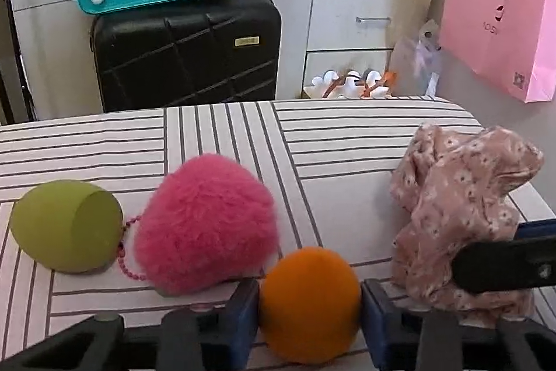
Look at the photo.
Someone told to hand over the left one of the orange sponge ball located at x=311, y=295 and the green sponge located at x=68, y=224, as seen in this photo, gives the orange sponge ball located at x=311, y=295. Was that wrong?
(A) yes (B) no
(A)
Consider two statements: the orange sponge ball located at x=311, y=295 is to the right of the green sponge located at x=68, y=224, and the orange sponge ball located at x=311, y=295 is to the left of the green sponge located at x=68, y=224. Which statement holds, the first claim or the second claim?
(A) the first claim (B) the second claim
(A)
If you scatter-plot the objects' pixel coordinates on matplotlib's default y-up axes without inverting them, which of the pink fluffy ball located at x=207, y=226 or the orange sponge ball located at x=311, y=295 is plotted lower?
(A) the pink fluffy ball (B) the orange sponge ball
(A)
